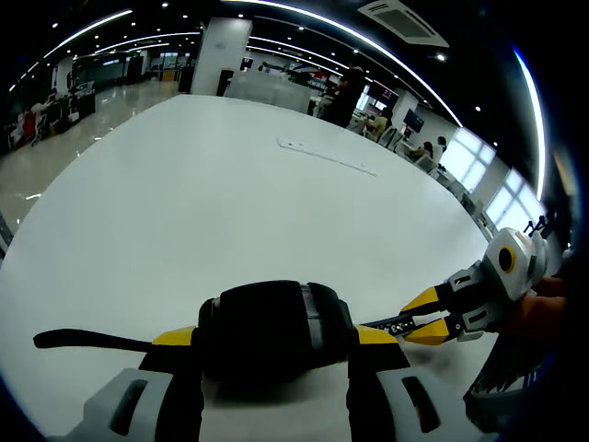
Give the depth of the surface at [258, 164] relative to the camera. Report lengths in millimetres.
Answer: About 327 mm.
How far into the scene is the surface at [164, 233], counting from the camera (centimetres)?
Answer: That's 17.4 cm.
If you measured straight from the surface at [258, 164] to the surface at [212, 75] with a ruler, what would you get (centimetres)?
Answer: roughly 534.7 cm
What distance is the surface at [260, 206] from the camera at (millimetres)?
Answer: Its depth is about 250 mm.
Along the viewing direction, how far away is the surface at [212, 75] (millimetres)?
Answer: Roughly 3504 mm from the viewpoint.
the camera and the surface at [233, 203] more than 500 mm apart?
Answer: Nope.
